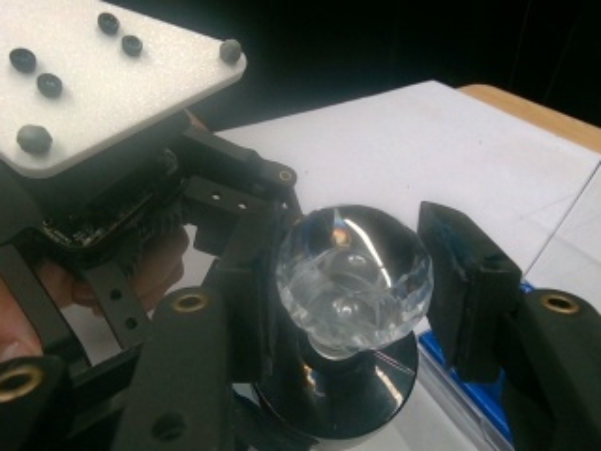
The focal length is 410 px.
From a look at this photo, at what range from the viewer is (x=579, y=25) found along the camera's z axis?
1.134 m

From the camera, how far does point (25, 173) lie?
86mm

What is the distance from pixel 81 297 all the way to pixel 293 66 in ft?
3.433

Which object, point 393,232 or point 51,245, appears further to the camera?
point 51,245

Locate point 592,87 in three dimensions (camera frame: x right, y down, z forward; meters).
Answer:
(0.892, -0.422, 1.202)

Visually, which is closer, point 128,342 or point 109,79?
point 109,79

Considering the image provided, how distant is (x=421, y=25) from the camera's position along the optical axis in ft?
4.249

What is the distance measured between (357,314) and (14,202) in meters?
0.117

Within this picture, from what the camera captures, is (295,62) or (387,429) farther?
(295,62)

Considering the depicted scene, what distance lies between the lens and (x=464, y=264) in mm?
78

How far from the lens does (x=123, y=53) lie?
0.326 ft

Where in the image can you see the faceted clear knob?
(352, 277)

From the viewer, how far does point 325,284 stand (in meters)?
0.088

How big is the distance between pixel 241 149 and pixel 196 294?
0.096m

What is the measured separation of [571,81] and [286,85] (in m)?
0.884

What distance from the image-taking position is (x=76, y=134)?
89 mm

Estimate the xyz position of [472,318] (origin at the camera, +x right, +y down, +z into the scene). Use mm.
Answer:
(33, 18, 77)

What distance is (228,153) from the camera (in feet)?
0.513
